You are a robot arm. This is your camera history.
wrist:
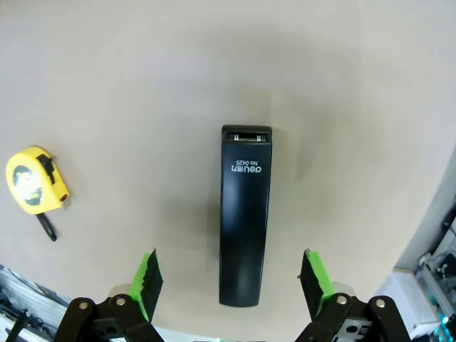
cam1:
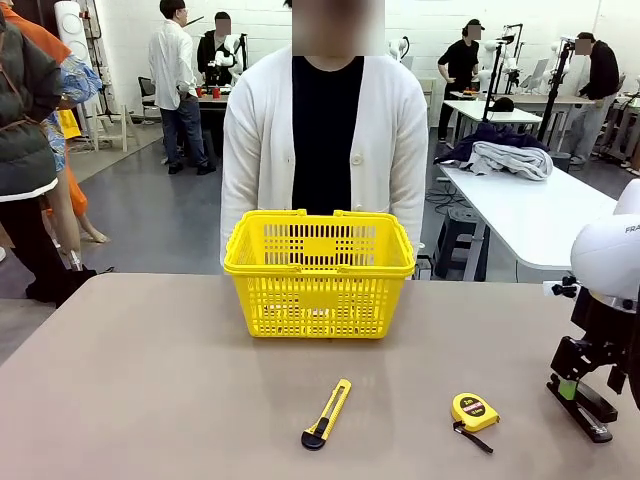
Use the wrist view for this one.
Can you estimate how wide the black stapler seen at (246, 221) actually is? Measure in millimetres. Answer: 27 mm
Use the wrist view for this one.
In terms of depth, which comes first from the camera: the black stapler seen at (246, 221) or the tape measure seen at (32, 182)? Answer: the black stapler
